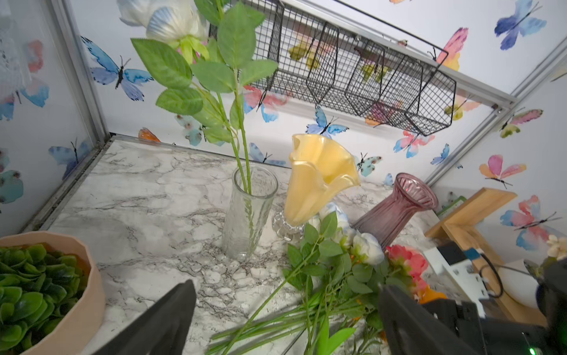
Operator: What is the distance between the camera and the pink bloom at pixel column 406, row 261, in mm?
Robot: 456 mm
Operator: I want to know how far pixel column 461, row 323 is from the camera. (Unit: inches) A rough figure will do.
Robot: 9 in
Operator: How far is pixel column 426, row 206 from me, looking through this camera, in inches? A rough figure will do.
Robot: 16 in
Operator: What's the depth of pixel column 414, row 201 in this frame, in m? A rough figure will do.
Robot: 0.41 m
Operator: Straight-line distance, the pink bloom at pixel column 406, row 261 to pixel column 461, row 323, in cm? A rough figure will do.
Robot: 25 cm
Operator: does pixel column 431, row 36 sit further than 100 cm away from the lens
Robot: no
